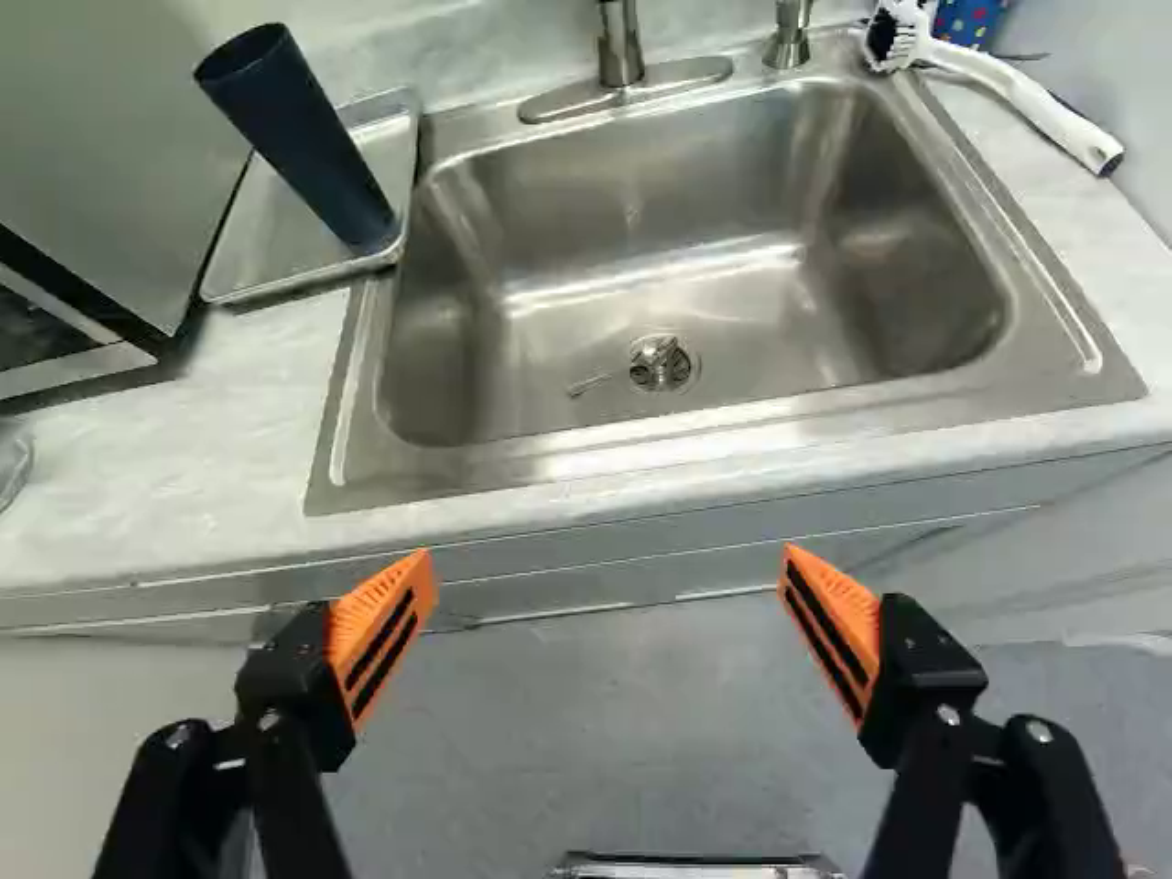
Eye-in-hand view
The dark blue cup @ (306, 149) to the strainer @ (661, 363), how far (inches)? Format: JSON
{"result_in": 17.5}
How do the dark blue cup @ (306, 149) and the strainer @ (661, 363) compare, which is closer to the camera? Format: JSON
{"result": "dark blue cup"}
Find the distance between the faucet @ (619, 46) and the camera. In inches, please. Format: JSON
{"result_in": 18.5}
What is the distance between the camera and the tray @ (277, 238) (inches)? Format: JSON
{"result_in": 20.3}
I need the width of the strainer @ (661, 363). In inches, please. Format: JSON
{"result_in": 3.3}
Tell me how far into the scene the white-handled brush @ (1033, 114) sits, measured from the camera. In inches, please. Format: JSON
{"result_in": 15.5}
